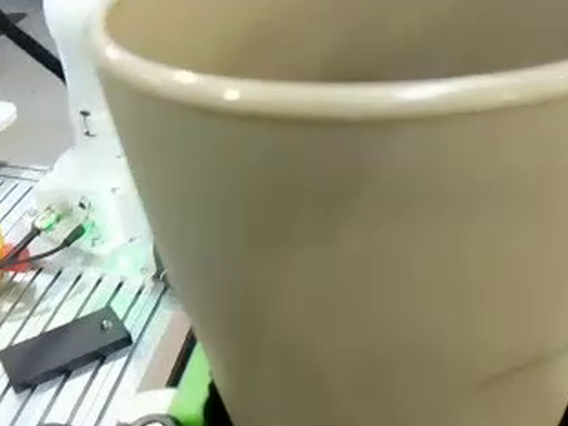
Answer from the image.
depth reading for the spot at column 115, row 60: 65 millimetres
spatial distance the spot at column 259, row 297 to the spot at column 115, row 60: 30 millimetres
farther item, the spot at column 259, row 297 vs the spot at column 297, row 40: the spot at column 297, row 40
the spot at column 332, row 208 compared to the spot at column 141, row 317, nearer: the spot at column 332, row 208
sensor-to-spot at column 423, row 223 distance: 60 millimetres
